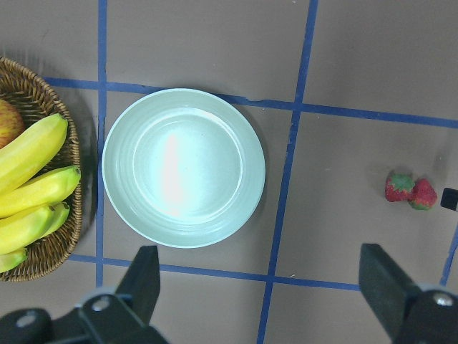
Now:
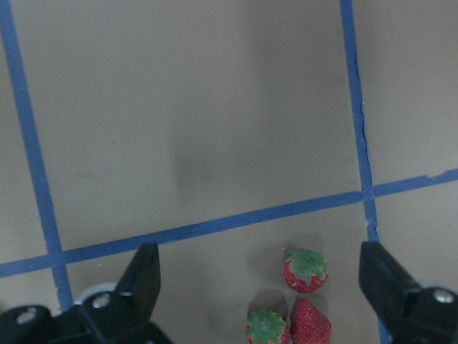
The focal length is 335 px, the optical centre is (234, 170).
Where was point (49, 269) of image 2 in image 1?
[292, 110]
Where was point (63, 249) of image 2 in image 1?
[302, 102]
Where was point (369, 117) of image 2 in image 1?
out of view
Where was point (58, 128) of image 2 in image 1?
[327, 30]
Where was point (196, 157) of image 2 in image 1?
[396, 71]
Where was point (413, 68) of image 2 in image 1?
out of view
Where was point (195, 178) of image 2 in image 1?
[391, 84]
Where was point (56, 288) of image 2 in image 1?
[291, 123]
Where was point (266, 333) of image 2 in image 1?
[403, 184]
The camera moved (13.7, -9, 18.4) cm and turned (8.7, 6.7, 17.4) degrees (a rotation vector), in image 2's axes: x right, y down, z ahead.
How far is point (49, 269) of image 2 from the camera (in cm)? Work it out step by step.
Same point in image 1: (292, 110)
Lens distortion: small
Without the rotation = (292, 110) rotated by (-8.7, -6.7, -17.4) degrees = (240, 153)
Disparity in x = 240 - 49 = 191 px
Pixels from centre = 240 - 234 = 6 px
Depth = (focal length · move right - pixels from centre · move ahead) / disparity = (335 · 13.7 - 6 · 18.4) / 191 = (4589.5 - 110.4) / 191 = 4479.1 / 191 = 23.5 cm
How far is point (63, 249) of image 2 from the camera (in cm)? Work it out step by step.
Same point in image 1: (302, 102)
Lens distortion: small
Without the rotation = (302, 102) rotated by (-8.7, -6.7, -17.4) degrees = (246, 143)
Disparity in x = 246 - 63 = 183 px
Pixels from centre = 246 - 234 = 12 px
Depth = (focal length · move right - pixels from centre · move ahead) / disparity = (335 · 13.7 - 12 · 18.4) / 183 = (4589.5 - 220.8) / 183 = 4368.7 / 183 = 23.9 cm
